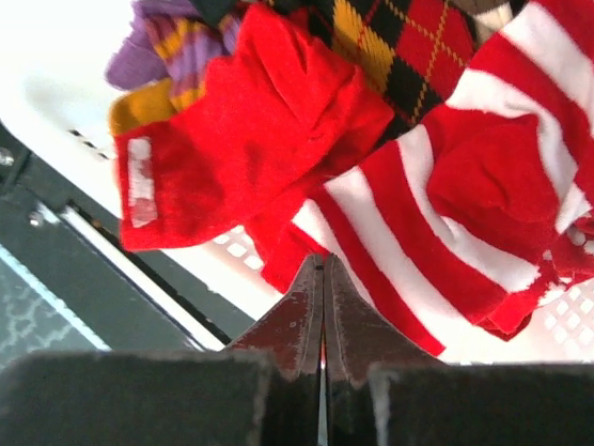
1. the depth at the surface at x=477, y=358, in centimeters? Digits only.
24
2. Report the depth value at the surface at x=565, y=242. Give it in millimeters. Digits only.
175
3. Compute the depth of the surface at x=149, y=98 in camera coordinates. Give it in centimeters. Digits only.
25
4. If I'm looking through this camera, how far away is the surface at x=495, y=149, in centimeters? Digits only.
17
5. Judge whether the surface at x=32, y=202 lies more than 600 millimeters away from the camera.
No
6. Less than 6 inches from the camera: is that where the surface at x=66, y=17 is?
No
